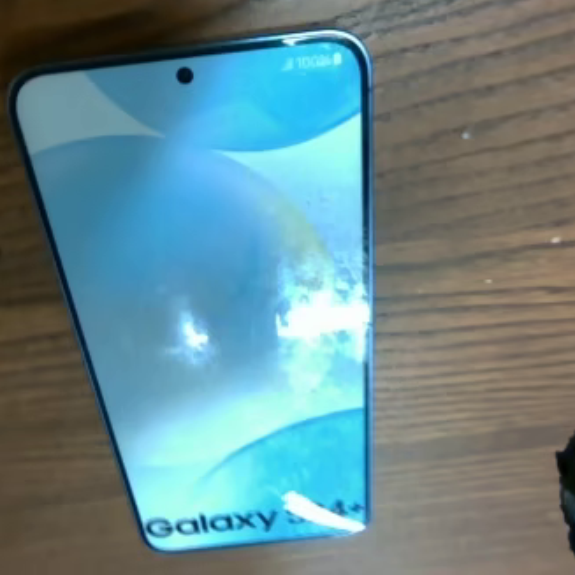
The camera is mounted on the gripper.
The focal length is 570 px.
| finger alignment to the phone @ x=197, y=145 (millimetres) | left by 11; up by 40 |
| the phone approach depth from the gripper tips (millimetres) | 49 |
